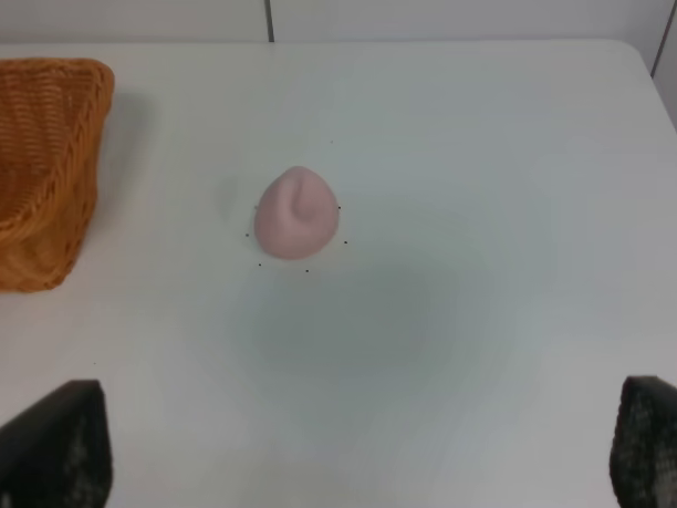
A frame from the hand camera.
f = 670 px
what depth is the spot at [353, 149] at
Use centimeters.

It's about 57 cm away.

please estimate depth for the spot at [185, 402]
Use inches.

Roughly 16 in.

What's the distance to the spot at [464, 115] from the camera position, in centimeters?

Depth: 60 cm.

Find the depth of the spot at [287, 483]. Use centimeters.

38 cm.

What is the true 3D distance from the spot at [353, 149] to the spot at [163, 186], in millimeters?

Estimated: 159 mm.

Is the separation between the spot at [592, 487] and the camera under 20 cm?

No

